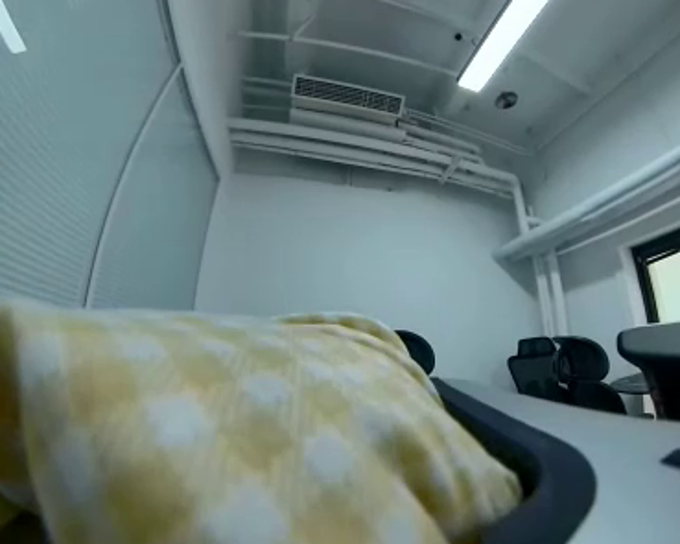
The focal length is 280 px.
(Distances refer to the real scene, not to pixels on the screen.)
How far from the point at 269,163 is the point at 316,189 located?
53.5cm

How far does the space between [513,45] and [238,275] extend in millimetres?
2572

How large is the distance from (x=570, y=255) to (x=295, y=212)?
2.721 meters

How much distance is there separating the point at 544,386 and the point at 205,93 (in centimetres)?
328.0

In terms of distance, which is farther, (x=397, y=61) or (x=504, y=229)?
(x=504, y=229)

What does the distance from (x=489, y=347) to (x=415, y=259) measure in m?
1.133

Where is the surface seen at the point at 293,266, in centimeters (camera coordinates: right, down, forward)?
(-38.7, -4.4, 236.6)

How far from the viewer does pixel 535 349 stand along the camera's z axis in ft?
6.628

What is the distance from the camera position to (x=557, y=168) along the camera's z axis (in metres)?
2.174

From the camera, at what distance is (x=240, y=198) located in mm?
2464

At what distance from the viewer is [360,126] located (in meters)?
2.134

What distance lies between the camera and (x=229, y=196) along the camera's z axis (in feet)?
8.062

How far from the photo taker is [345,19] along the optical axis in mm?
1742

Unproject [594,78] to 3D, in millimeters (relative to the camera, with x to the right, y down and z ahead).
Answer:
(2311, -1813, 1563)

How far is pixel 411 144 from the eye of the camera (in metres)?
2.283

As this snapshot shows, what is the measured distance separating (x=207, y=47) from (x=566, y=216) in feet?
9.468

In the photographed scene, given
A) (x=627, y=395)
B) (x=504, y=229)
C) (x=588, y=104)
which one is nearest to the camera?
(x=627, y=395)

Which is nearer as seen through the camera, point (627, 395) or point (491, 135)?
point (627, 395)

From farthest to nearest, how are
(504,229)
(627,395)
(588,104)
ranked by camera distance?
(504,229) > (588,104) > (627,395)

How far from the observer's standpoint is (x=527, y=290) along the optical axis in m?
2.662

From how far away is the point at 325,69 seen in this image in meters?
2.216

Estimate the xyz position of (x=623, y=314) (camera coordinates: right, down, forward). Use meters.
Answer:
(2.310, 0.423, 1.593)

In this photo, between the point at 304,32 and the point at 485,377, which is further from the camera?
the point at 485,377
